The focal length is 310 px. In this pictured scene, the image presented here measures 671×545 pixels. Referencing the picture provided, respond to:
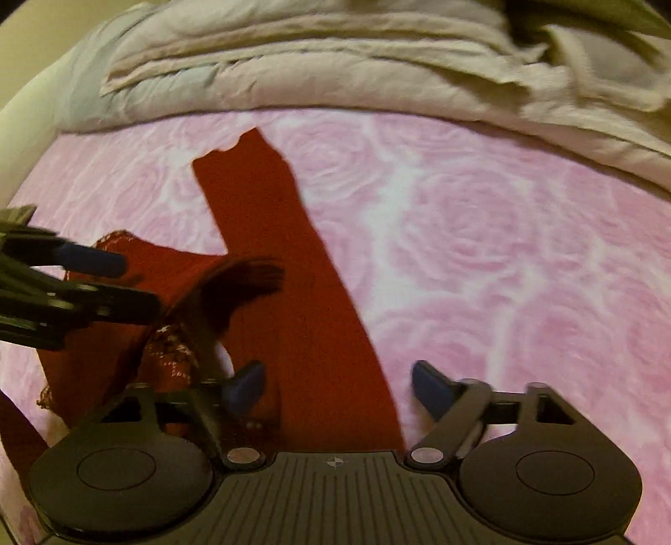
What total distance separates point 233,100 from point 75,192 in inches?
12.92

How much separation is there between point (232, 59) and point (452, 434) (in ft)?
1.562

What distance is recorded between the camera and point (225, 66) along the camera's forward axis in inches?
13.40

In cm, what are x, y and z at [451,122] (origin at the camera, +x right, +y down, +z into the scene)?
(12.4, -18.0, 28.8)

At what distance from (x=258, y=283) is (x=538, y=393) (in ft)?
0.542

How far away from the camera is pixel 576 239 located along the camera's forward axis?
207 millimetres

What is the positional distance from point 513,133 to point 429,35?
0.139m

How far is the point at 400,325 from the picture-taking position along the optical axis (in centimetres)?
19.8

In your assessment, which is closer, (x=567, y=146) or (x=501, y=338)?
(x=501, y=338)

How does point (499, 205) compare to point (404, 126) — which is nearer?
point (499, 205)

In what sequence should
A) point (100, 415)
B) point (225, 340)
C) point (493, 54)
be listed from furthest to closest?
1. point (493, 54)
2. point (225, 340)
3. point (100, 415)

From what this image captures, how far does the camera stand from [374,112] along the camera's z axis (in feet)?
1.032

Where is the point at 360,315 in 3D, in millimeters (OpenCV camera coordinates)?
(16, 16, 203)

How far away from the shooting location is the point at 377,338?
0.196 m

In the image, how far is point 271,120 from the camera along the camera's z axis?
342mm

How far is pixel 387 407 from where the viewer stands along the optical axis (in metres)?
0.155

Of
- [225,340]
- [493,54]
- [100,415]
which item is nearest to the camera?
[100,415]

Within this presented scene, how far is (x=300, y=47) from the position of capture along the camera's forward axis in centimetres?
29.5

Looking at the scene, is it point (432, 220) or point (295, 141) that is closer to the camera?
point (432, 220)

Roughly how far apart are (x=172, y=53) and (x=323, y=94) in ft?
0.950

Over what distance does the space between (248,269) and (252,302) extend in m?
0.021

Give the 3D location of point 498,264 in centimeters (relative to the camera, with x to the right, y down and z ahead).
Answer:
(11.9, -1.9, 20.9)

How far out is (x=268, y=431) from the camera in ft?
0.495
